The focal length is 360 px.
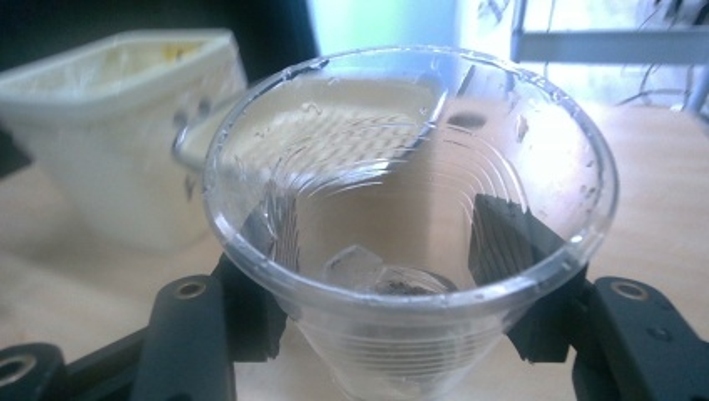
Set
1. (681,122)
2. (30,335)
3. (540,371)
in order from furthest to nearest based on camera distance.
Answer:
(681,122), (30,335), (540,371)

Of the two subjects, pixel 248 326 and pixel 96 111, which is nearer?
pixel 248 326

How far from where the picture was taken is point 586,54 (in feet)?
5.230

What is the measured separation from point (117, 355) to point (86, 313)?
0.277 metres

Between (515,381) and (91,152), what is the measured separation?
317 millimetres

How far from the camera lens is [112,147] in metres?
0.254

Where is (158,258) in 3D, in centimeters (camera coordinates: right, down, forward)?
(-17.1, 5.0, 31.8)

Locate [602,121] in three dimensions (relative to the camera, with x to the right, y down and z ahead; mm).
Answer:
(298, -96, 429)

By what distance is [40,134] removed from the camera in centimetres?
26.6

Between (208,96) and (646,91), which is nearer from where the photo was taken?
(208,96)

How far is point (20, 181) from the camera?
0.468 metres

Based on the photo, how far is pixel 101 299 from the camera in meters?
0.286

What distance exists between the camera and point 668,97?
1.764m

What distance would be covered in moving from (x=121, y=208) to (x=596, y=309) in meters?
0.332

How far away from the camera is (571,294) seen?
2.85 inches

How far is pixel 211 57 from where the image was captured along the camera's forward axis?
0.987 feet

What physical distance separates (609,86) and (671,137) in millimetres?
1981
